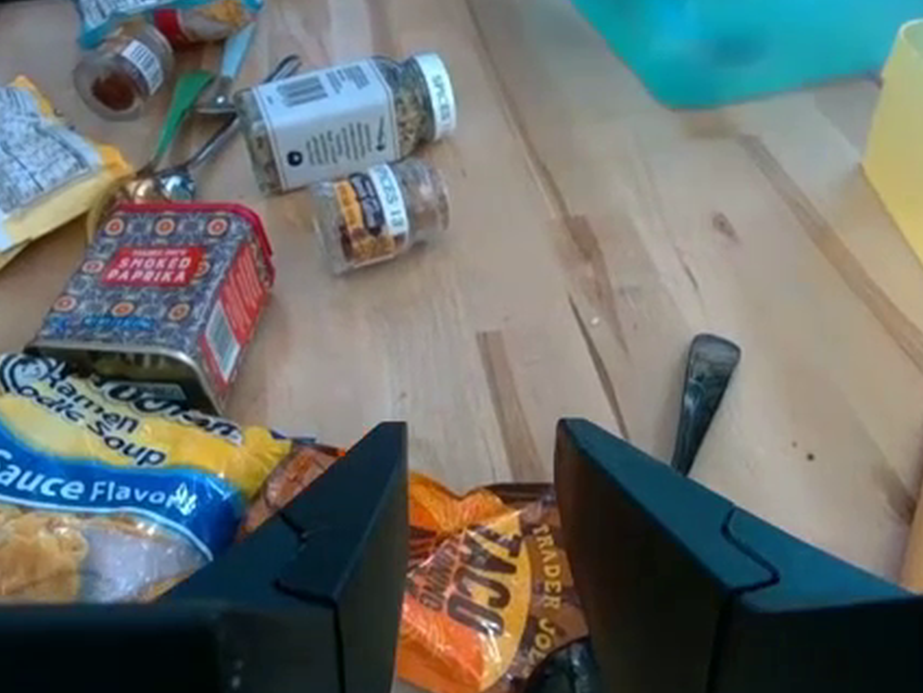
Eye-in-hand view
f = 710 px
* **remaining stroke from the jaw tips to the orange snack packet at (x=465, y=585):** 78 mm.
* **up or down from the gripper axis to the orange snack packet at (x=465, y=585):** Down.
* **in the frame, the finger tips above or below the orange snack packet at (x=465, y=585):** Above.
